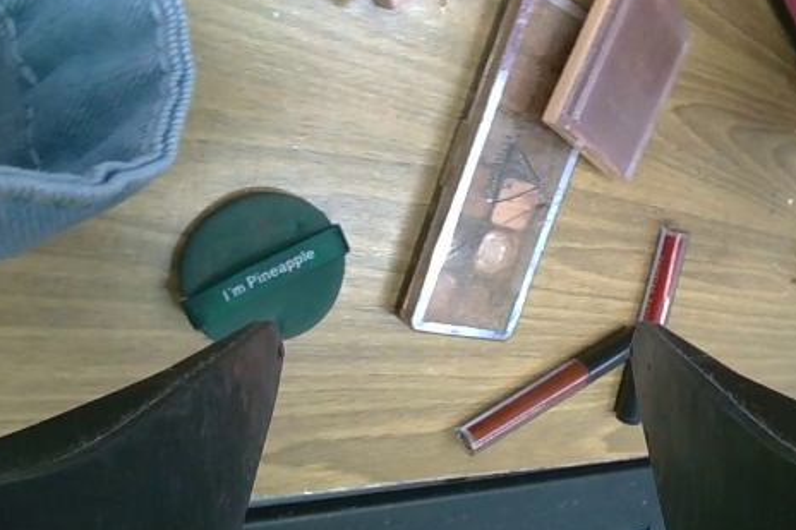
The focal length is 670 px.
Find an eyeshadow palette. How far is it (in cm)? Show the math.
Location: (506, 170)
Endpoints: (447, 334), (571, 1)
Apparent span = sqrt((571 - 447)**2 + (334 - 1)**2) = 355 px
Physical span ~ 12.8 cm
Distance = focal length * physical span / apparent span = 670 * 12.8 / 355 = 24.2 cm
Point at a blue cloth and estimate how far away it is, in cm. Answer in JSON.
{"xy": [60, 62], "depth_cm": 11.9}
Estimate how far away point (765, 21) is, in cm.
32.0
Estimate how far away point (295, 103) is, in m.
0.203
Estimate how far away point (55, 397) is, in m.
0.190
